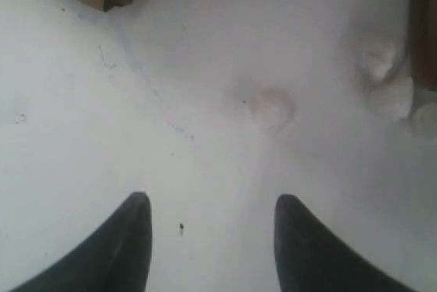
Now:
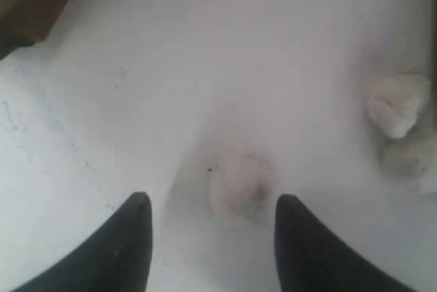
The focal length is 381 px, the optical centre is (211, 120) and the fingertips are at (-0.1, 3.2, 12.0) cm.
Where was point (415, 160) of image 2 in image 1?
[391, 97]
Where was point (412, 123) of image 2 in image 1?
[389, 68]
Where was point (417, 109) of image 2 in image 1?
[392, 58]
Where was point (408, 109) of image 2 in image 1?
[386, 58]
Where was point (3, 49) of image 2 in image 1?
[107, 5]
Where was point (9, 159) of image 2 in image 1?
[101, 87]
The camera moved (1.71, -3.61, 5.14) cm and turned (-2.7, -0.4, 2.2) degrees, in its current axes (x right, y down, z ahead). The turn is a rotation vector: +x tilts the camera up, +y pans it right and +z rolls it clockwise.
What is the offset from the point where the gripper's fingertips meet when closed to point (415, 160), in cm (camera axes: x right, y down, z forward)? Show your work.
Same point in image 1: (391, 97)
Lens distortion: small
Without the rotation = (391, 97) rotated by (2.7, 0.4, -2.2) degrees = (394, 72)
Disparity in y = 72 − 160 = -88 px
Pixels from centre = 72 − 120 = -48 px
Depth = (focal length × move down − pixels from centre × move ahead) ÷ disparity = (381 × (-3.61) − (-48) × 5.14) ÷ (-88) = (-1375.41 − (-246.72)) ÷ (-88) = -1128.69 ÷ (-88) = 12.8 cm
Right of the camera = (x − centre x) × depth ÷ focal length = (415 − 211) × 12.8 ÷ 381 = 6.9 cm
Down from the camera = (y − centre y) × depth ÷ focal length = (160 − 120) × 12.8 ÷ 381 = 1.3 cm
Offset = (right, down, depth) − fingertips = (6.9, 1.3, 12.8) − (-0.1, 3.2, 12.0) = (7.0, -1.9, 0.8) cm
Between the fingers? no
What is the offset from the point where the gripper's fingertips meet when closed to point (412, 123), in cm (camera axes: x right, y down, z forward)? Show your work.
Same point in image 1: (389, 68)
Lens distortion: small
Without the rotation = (389, 68) rotated by (2.7, 0.4, -2.2) degrees = (391, 42)
Disparity in y = 42 − 123 = -81 px
Pixels from centre = 42 − 120 = -78 px
Depth = (focal length × move down − pixels from centre × move ahead) ÷ disparity = (381 × (-3.61) − (-78) × 5.14) ÷ (-81) = (-1375.41 − (-400.92)) ÷ (-81) = -974.49 ÷ (-81) = 12.0 cm
Right of the camera = (x − centre x) × depth ÷ focal length = (412 − 211) × 12.0 ÷ 381 = 6.3 cm
Down from the camera = (y − centre y) × depth ÷ focal length = (123 − 120) × 12.0 ÷ 381 = 0.1 cm
Offset = (right, down, depth) − fingertips = (6.3, 0.1, 12.0) − (-0.1, 3.2, 12.0) = (6.4, -3.1, 0.0) cm
Between the fingers? no
